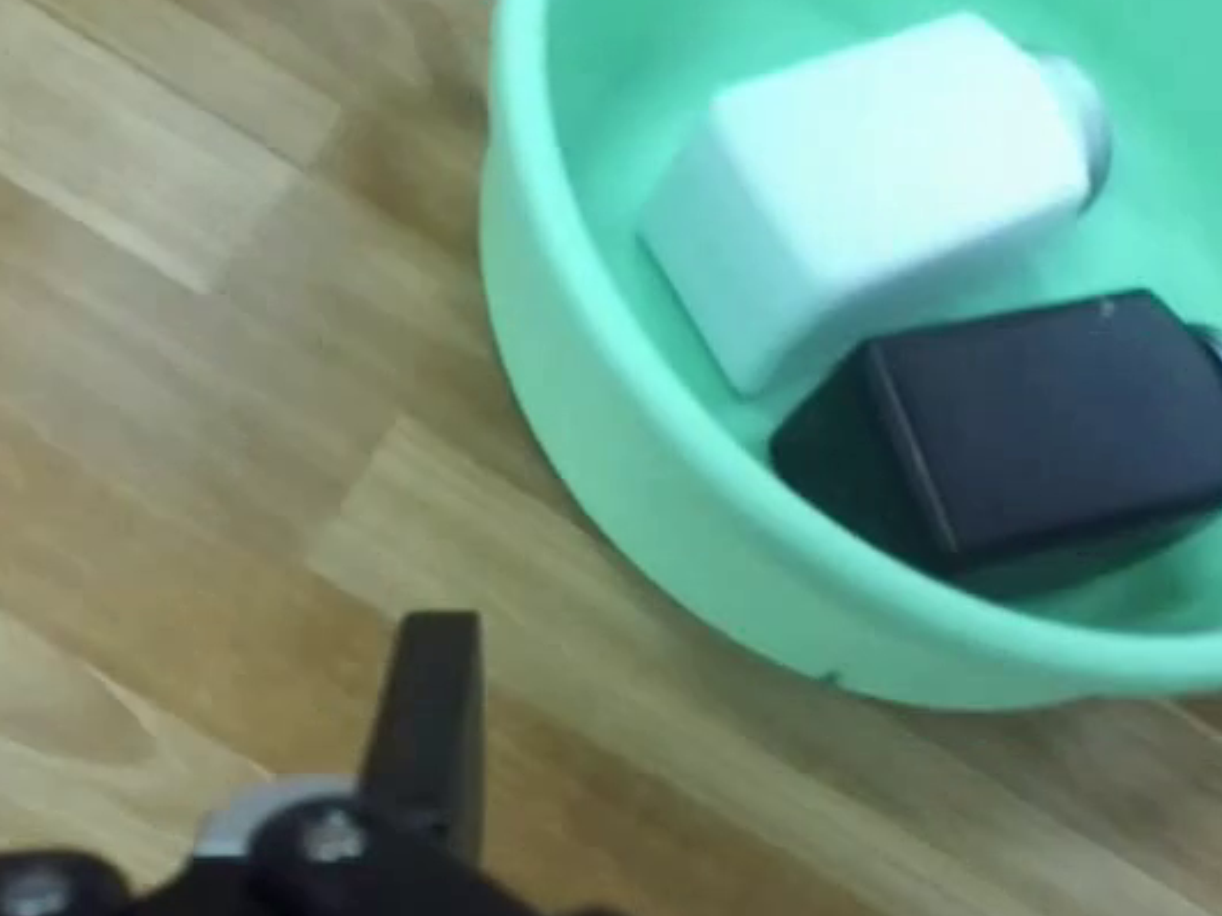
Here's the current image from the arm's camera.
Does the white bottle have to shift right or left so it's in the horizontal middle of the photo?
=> left
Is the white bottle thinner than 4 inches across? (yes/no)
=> yes
